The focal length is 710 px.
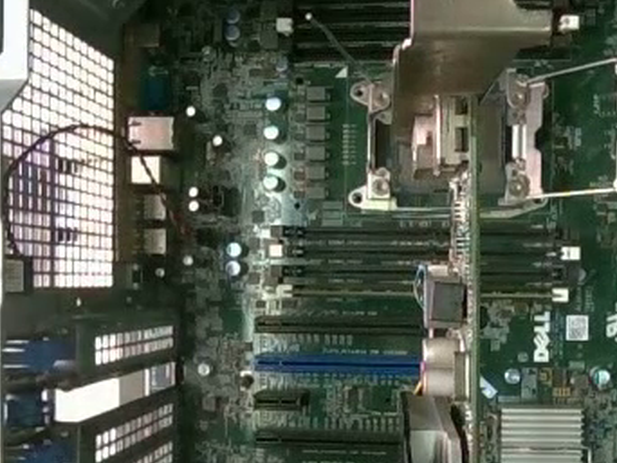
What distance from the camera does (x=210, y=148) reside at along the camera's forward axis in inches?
15.49

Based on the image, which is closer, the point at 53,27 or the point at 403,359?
the point at 53,27

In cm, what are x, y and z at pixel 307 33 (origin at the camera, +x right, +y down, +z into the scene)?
(0.1, -10.3, 38.5)

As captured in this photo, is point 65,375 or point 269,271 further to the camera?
point 269,271

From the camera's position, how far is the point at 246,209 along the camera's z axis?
0.39 m

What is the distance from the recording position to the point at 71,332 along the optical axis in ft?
0.94

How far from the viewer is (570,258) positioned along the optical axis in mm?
337

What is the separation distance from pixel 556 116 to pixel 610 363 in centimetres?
13.0

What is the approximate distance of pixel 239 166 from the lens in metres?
0.39

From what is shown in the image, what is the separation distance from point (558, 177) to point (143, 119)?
211 millimetres

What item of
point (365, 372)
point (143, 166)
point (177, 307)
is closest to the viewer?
point (143, 166)

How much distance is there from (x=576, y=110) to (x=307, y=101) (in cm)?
14.0

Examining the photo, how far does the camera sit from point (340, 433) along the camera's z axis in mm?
371

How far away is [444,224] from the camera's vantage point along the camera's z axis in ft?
1.20

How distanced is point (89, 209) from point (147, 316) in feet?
0.18

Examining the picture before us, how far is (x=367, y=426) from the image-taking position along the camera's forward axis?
36.8 centimetres

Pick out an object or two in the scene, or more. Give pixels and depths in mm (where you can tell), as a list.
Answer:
- gpu [442,390]: 148 mm
- motherboard [614,301]: 347 mm
- bracket [460,13]

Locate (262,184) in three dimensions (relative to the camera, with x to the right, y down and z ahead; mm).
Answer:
(-23, -24, 387)
